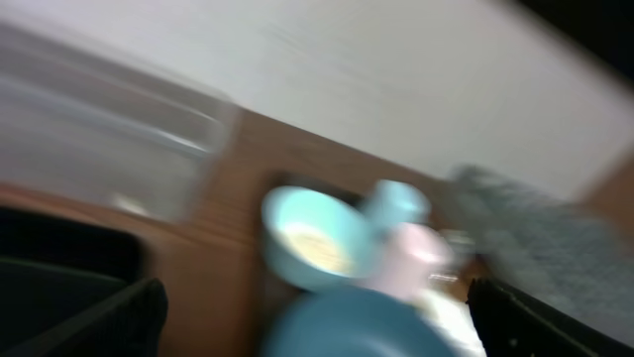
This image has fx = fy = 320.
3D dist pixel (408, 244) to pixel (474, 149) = 54.3 cm
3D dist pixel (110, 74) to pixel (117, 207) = 19.5 cm
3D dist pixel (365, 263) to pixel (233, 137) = 28.6 cm
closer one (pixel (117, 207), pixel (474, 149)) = pixel (117, 207)
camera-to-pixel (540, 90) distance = 70.3 cm
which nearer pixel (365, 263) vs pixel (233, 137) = pixel (365, 263)
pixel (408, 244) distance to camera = 31.4 cm
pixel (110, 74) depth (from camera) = 38.8 cm
